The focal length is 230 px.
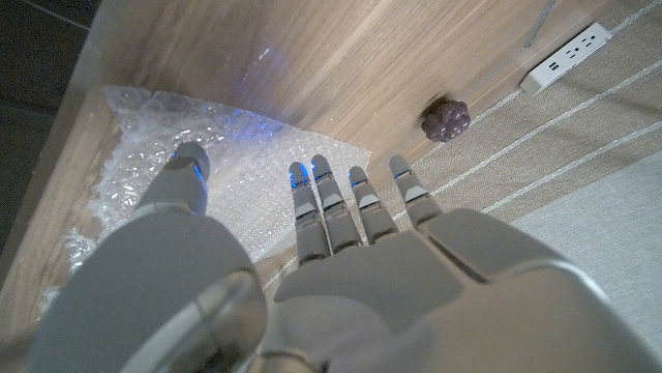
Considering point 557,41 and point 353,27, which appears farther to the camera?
point 557,41

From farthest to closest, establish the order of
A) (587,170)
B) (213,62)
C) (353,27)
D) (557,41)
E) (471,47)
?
(587,170), (557,41), (471,47), (353,27), (213,62)

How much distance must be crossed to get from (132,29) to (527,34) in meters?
0.485

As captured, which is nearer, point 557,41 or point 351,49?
point 351,49

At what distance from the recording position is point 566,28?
1.419 ft

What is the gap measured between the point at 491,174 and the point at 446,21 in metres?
0.574

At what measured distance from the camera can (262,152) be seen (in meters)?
0.210

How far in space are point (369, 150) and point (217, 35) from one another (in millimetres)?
306

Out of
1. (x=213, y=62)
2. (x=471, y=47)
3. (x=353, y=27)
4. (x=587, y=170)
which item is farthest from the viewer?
(x=587, y=170)

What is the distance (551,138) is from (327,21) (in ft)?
2.397

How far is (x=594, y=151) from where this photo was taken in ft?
1.823

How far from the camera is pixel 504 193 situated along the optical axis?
0.636 metres

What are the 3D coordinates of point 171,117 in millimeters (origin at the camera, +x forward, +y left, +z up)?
(135, 91, 40)

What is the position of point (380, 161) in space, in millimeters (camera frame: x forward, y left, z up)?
(488, -115, 61)

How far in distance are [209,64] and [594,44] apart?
78.4cm

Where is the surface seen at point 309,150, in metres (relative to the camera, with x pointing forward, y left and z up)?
(0.261, 0.018, 0.043)

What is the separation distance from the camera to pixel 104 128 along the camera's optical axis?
124 mm

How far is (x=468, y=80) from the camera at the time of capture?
14.67 inches

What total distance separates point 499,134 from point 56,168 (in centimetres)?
82.2

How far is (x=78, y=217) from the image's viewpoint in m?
0.164

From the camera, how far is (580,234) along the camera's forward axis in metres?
0.569

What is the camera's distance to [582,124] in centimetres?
56.3

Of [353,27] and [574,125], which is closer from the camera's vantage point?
[353,27]
